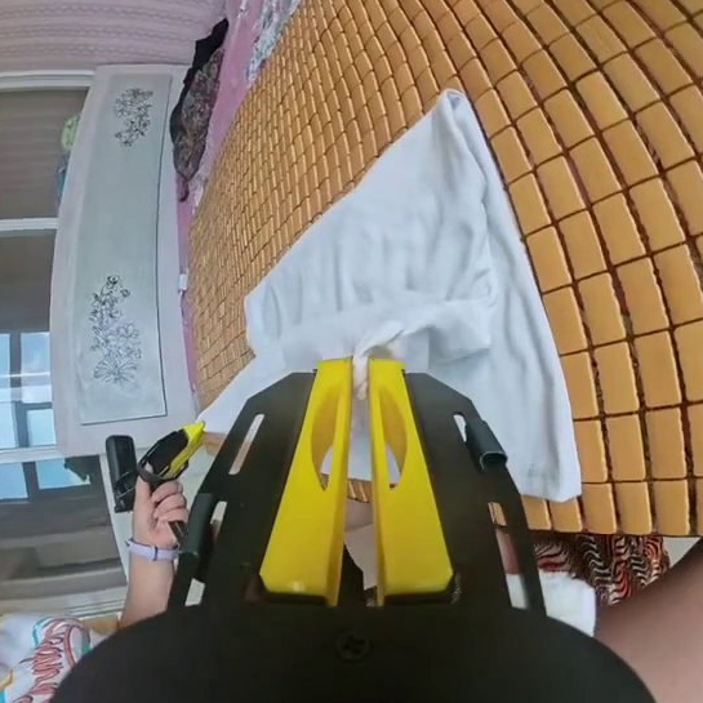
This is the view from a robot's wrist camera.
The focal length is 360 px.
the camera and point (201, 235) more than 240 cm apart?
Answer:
no
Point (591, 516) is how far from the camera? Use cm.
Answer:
18.1 cm
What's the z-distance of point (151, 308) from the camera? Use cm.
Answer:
124.5 cm
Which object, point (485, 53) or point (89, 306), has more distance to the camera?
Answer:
point (89, 306)
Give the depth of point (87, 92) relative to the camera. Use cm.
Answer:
126.9 cm
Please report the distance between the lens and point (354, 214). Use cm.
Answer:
32.3 cm
